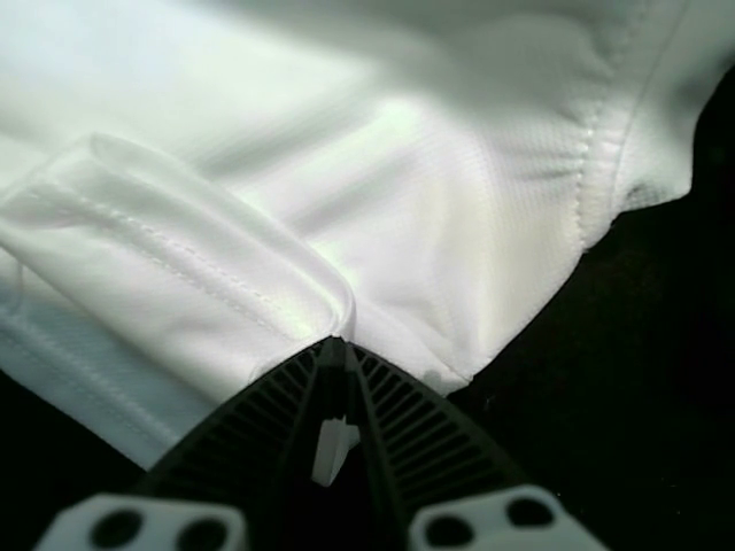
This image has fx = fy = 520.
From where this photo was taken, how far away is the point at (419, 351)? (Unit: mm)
~154 millimetres
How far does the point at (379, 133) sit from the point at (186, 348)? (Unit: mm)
~82 millimetres
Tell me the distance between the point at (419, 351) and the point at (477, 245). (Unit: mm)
~36 millimetres
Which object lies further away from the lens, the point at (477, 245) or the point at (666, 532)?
The point at (666, 532)
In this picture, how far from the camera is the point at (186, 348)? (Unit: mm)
~152 millimetres
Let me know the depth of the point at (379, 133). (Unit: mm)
~144 millimetres
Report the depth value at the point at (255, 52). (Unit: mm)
~143 millimetres
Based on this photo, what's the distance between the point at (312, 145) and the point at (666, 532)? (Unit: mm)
~179 millimetres
